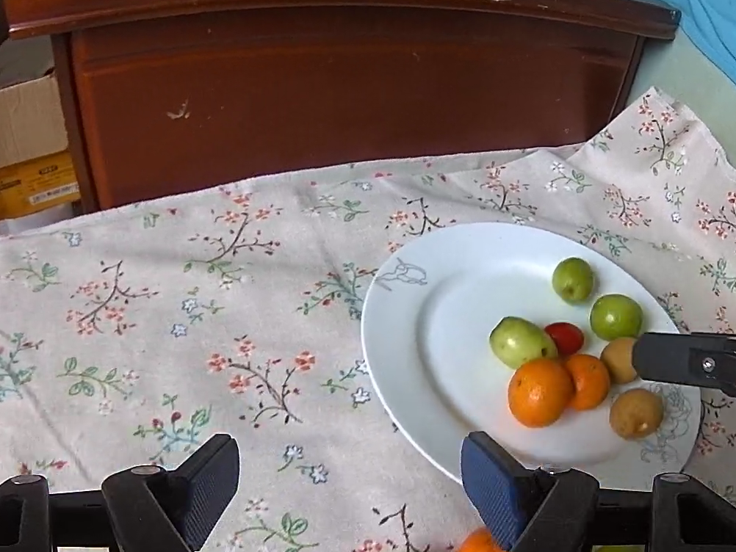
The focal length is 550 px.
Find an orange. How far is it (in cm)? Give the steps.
Pixel: (540, 393)
Endpoints: (514, 417), (564, 367)
Size in pixels = sqrt((564 - 514)^2 + (417 - 367)^2) = 71 px
True size: about 3.4 cm
Distance from the camera = focal length * true size / size in pixels = 550 * 3.4 / 71 = 26.3 cm
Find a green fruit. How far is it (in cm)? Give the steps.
Pixel: (516, 340)
Endpoints: (491, 348), (545, 333)
Size in pixels = sqrt((545 - 491)^2 + (348 - 333)^2) = 56 px
True size: about 3.0 cm
Distance from the camera = focal length * true size / size in pixels = 550 * 3.0 / 56 = 29.5 cm
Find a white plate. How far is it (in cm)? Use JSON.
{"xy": [433, 304], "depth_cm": 31.4}
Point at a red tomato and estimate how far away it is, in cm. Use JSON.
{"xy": [568, 337], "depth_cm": 28.9}
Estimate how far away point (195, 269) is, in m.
0.32
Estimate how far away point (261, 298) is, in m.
0.31
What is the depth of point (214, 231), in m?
0.34
